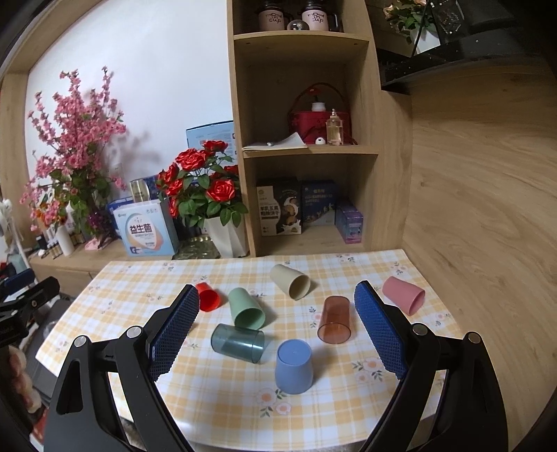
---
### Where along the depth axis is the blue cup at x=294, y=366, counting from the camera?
26.9 cm

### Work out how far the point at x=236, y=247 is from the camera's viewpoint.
75.2 cm

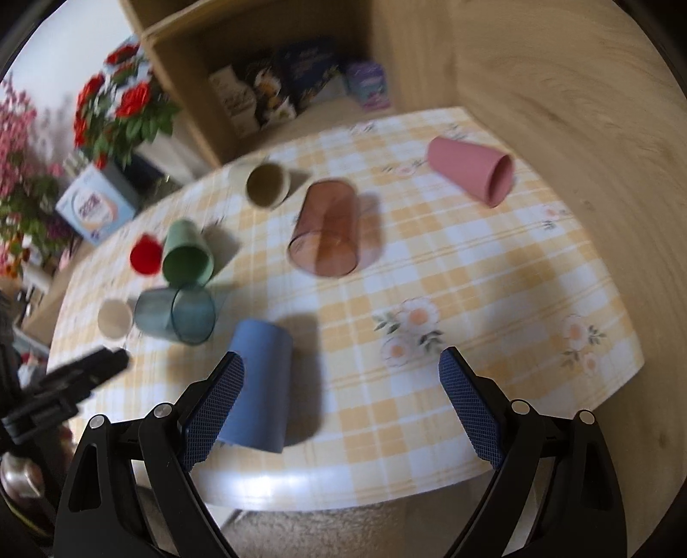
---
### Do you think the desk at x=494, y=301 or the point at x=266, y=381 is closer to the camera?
the point at x=266, y=381

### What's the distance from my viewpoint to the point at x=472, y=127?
39.0 cm

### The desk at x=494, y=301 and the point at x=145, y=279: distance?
51.4 cm

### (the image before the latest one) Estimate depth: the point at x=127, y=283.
62.5 cm

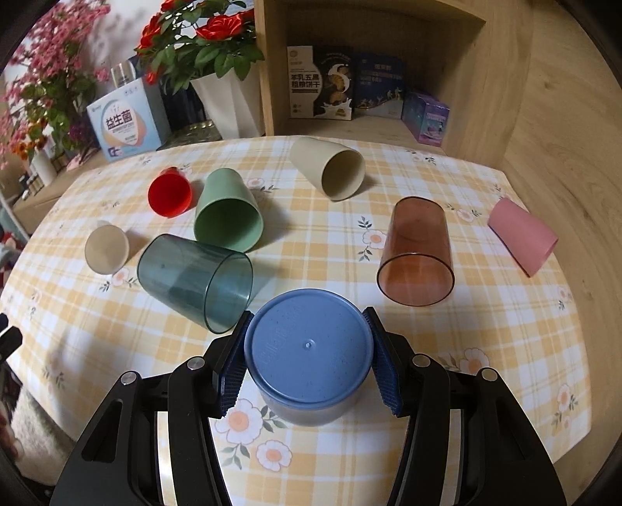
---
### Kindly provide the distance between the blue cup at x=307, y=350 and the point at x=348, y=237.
19.7 cm

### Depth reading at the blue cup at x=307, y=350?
8.9 cm

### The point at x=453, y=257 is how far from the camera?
25.1 cm

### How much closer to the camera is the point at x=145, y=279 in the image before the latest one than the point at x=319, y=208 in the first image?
57.2 cm

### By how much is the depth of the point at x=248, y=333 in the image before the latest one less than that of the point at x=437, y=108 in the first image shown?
16.9 cm

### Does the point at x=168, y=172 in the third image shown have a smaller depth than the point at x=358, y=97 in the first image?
yes

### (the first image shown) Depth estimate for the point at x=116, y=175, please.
97.1 cm

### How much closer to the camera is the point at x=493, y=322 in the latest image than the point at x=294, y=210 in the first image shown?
69.0 cm

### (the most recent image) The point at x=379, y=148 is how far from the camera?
42.6 cm

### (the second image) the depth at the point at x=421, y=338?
22.6 cm

